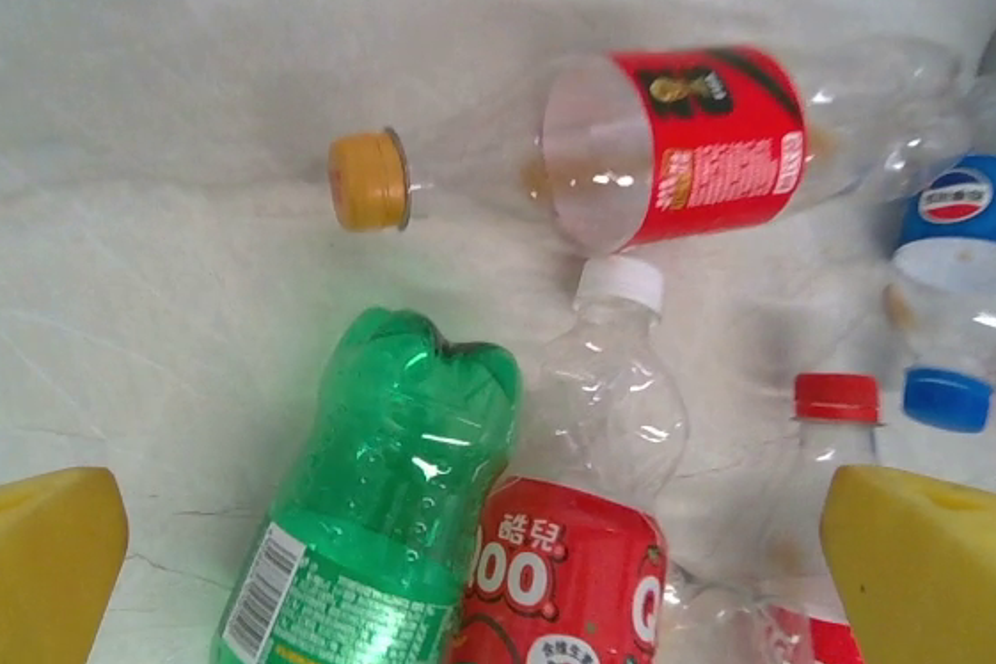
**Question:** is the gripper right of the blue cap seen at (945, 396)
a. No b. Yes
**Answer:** a

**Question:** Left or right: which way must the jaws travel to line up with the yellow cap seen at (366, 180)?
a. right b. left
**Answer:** b

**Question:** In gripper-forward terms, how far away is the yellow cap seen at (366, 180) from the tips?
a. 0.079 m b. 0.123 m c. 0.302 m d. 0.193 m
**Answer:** b

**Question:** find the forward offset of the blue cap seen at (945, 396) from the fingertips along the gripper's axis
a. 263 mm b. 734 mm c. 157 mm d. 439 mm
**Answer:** c

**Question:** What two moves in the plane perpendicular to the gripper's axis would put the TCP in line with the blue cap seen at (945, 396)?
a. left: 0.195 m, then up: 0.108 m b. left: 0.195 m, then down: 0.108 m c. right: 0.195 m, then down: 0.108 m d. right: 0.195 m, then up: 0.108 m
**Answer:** c

